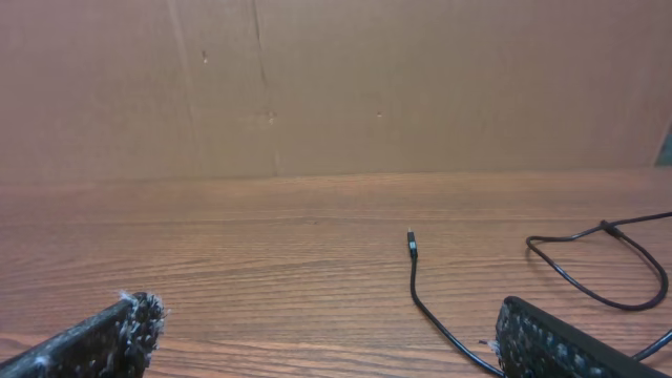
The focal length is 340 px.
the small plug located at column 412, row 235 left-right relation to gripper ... Right
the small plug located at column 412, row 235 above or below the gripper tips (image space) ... Above
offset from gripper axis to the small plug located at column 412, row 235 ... Right: 98 mm, down: 164 mm
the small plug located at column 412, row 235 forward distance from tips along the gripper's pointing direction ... 297 mm
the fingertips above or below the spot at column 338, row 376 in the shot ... Above
